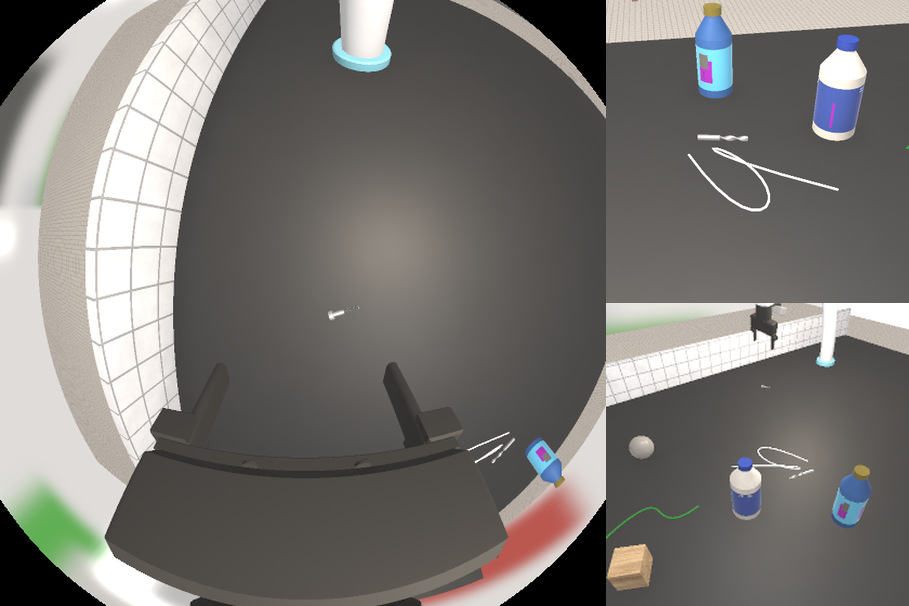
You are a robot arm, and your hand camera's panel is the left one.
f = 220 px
**Need depth of the spot at pixel (74,194) from the camera. [cm] Roughly is fine.**
~123 cm.

**Guess how far the spot at pixel (287,202) is from the lens. [cm] Roughly is fine.**
~26 cm.

**Give me the depth of the spot at pixel (259,365). [cm] Roughly is fine.**
~31 cm.

**What's the camera's distance to the bolt near (341,311), in cm? Roughly is fine.**
~27 cm.

